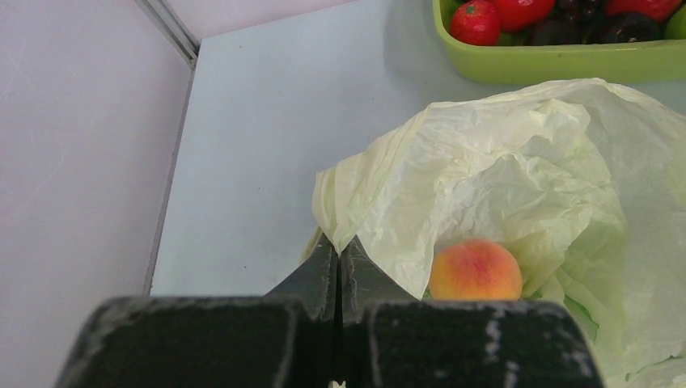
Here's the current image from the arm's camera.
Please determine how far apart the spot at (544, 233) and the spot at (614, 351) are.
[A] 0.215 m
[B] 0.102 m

B

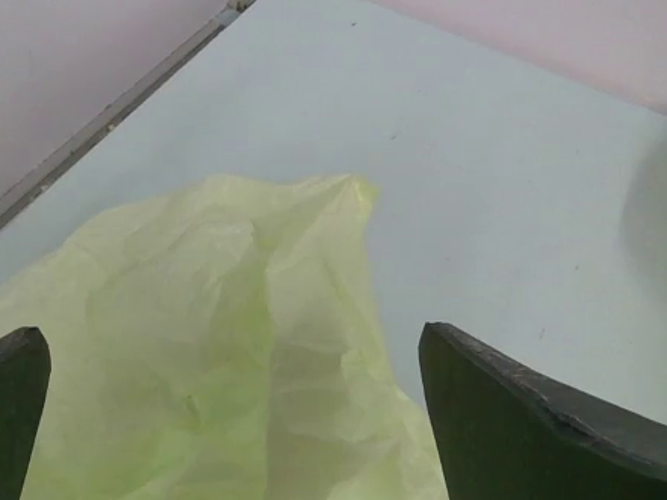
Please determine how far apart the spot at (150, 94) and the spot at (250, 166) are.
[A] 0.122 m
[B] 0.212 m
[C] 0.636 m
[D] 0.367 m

A

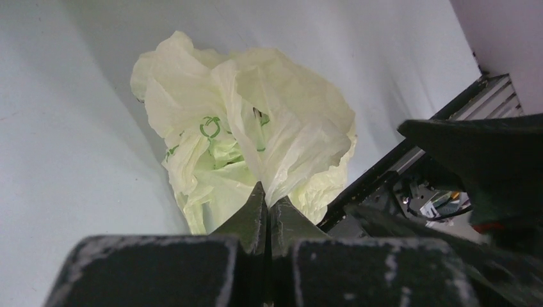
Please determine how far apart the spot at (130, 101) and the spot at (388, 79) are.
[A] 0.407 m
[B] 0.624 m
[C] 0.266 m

A

